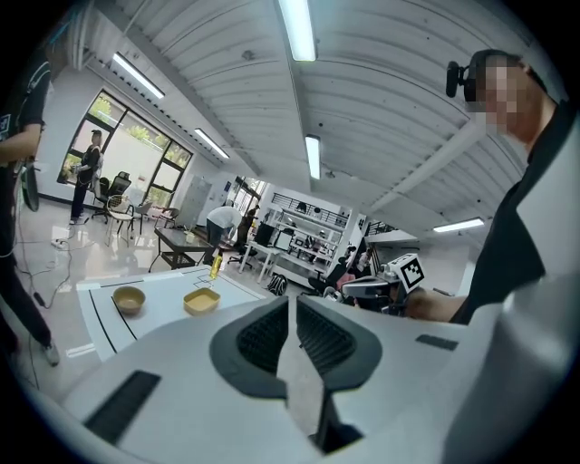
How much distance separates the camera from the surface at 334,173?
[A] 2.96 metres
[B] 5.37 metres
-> [A]
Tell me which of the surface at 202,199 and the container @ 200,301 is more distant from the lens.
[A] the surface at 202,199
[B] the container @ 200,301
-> [A]
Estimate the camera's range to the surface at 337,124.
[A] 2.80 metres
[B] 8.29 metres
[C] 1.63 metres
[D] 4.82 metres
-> [C]
